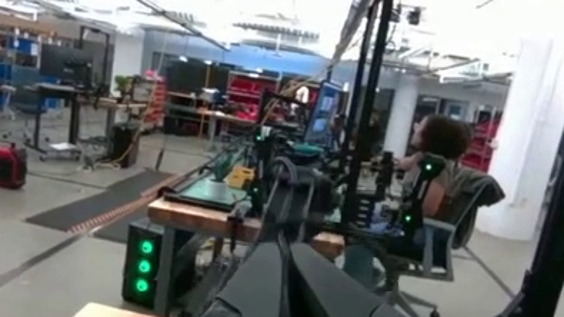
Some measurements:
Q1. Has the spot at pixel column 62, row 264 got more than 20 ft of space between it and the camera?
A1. No

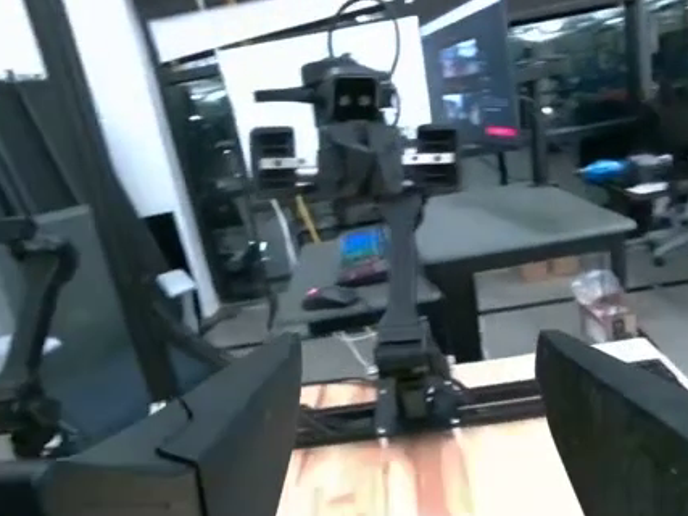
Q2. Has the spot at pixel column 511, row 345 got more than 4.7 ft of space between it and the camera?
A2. Yes

